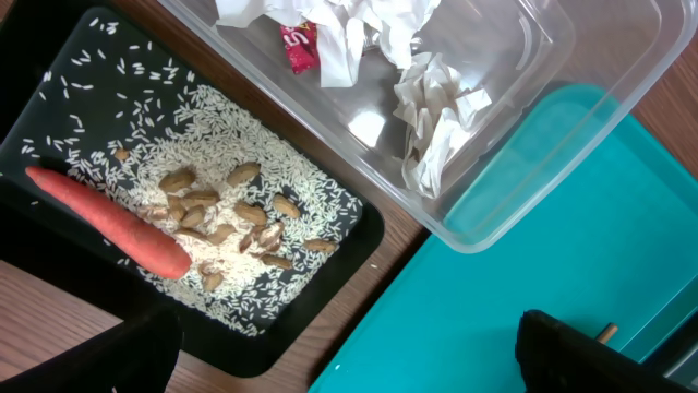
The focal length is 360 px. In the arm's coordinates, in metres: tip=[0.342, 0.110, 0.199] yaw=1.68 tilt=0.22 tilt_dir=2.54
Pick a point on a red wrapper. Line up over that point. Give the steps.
Red wrapper: pixel (299, 46)
Going straight down, the gripper lands at: (312, 168)
Gap right in the picture ≈ -0.008 m
Gap up in the picture ≈ 0.087 m
Picture right, in the arm's axes = (cos(yaw), sin(yaw)) = (cos(1.68), sin(1.68)) = (-0.109, 0.994)
Picture up, in the arm's axes = (-sin(yaw), cos(yaw)) = (-0.994, -0.109)
Move = gap right × picture right + gap up × picture up = -0.008 × (-0.109, 0.994) + 0.087 × (-0.994, -0.109) = (-0.086, -0.017) m
Target = tip + move = (0.342, 0.110) + (-0.086, -0.017) = (0.256, 0.093) m
Distance to move = √((-0.086)² + (-0.017)²) = 0.088 m
Lined up before the move (within 0.02 m)? 0.088 ≥ 0.02, so no
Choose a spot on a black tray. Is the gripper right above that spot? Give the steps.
Black tray: pixel (360, 236)
Going straight down, the gripper lands at: (312, 168)
Gap right in the picture ≈ 0.040 m
Gap up in the picture ≈ -0.059 m
Picture right, in the arm's axes = (cos(yaw), sin(yaw)) = (cos(1.68), sin(1.68)) = (-0.109, 0.994)
Picture up, in the arm's axes = (-sin(yaw), cos(yaw)) = (-0.994, -0.109)
Move = gap right × picture right + gap up × picture up = 0.040 × (-0.109, 0.994) + (-0.059) × (-0.994, -0.109) = (0.054, 0.046) m
Target = tip + move = (0.342, 0.110) + (0.054, 0.046) = (0.396, 0.156) m
Distance to move = √(0.054² + 0.046²) = 0.071 m
Lined up (within 0.02 m)? 0.071 ≥ 0.02, so no
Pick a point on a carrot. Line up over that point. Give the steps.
Carrot: pixel (109, 222)
Going straight down, the gripper lands at: (312, 168)
Gap right in the picture ≈ -0.153 m
Gap up in the picture ≈ -0.034 m
Picture right, in the arm's axes = (cos(yaw), sin(yaw)) = (cos(1.68), sin(1.68)) = (-0.109, 0.994)
Picture up, in the arm's axes = (-sin(yaw), cos(yaw)) = (-0.994, -0.109)
Move = gap right × picture right + gap up × picture up = -0.153 × (-0.109, 0.994) + (-0.034) × (-0.994, -0.109) = (0.050, -0.148) m
Target = tip + move = (0.342, 0.110) + (0.050, -0.148) = (0.392, -0.038) m
Distance to move = √(0.050² + (-0.148)²) = 0.156 m
Lined up before the move (within 0.02 m)? 0.156 ≥ 0.02, so no
